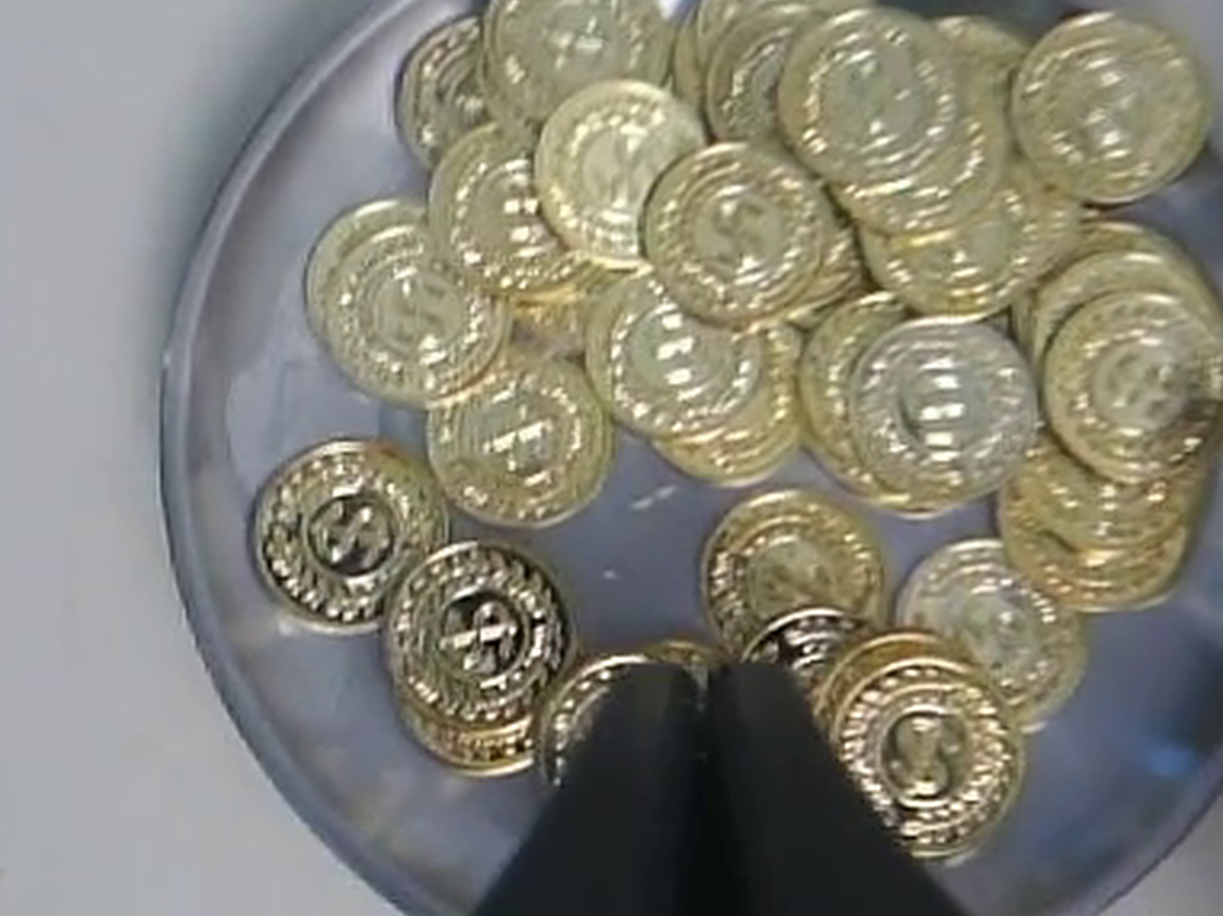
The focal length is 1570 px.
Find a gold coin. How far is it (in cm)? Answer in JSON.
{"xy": [344, 517], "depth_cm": 28.2}
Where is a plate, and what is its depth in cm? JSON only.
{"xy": [1141, 751], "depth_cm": 27.3}
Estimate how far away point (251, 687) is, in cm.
27.8
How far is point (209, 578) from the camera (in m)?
0.28
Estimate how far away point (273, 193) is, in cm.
29.0
